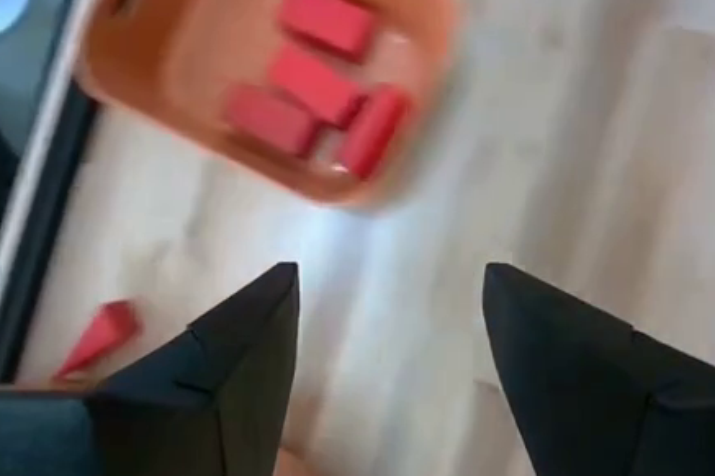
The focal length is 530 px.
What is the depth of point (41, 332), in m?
0.393
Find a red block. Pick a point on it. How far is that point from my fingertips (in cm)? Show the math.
Where the fingertips would meet: pixel (395, 290), depth ≈ 11.0 cm
Red block: pixel (321, 89), depth ≈ 34.1 cm
Ahead = object depth − fingertip depth = 34.1 − 11.0 = 23.1 cm
Right of the fingertips ≈ -2.6 cm
Down from the fingertips ≈ -8.9 cm
Straight-line distance = √(ahead² + right² + down²) = √(23.1² + (-2.6)² + (-8.9)²) = 24.9 cm
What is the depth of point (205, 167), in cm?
38.2
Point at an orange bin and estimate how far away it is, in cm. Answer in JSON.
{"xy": [184, 40], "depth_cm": 38.4}
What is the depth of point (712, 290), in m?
0.331
